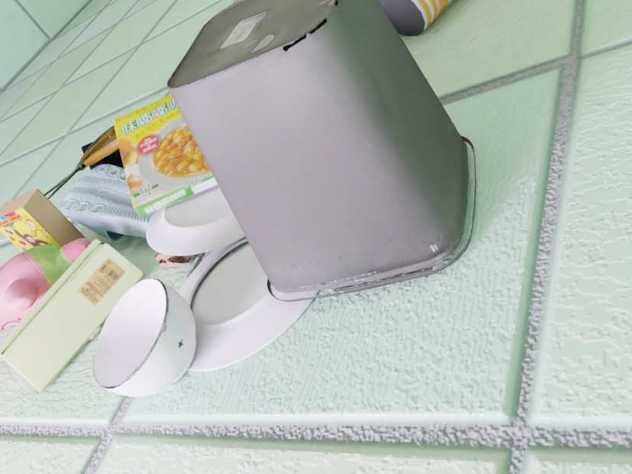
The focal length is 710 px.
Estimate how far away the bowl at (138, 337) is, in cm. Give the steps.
Edges: (145, 278), (145, 396)
True size ≈ 11.4 cm
Apparent size = 396 − 278 = 118 px
Distance = focal length × true size ÷ apparent size = 710 × 11.4 ÷ 118 = 68.6 cm
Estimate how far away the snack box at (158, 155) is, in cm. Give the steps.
Edges: (136, 109), (177, 202)
True size ≈ 13.0 cm
Apparent size = √((177 − 136)² + (202 − 109)²) = 102 px
Distance = focal length × true size ÷ apparent size = 710 × 13.0 ÷ 102 = 90.5 cm
